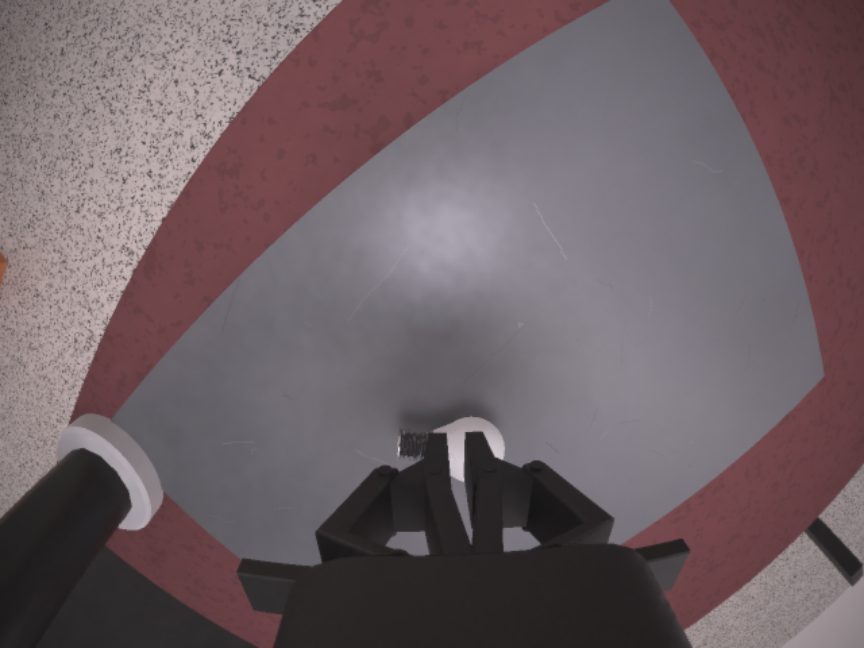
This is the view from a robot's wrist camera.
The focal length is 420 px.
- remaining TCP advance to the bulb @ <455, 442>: 0.040 m
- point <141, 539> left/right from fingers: 0.247 m left
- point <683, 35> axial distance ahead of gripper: 0.061 m
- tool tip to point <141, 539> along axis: 0.071 m
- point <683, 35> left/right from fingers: 0.126 m right
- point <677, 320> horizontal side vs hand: right
